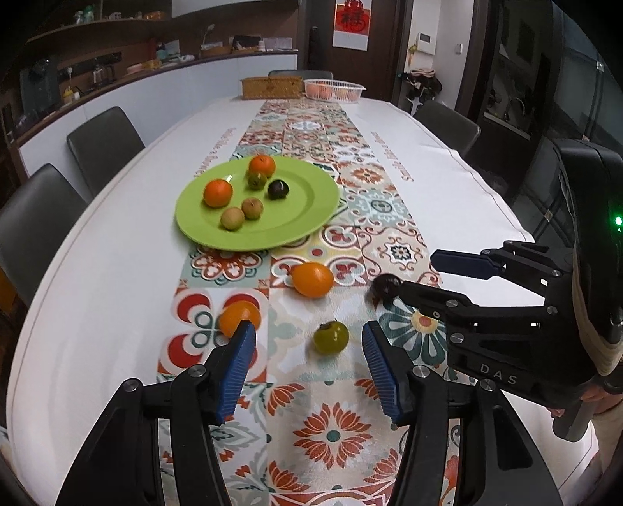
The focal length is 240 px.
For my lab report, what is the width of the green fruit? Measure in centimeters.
2.8 centimeters
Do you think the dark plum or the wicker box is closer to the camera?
The dark plum
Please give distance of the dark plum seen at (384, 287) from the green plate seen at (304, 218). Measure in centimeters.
12.4 centimeters
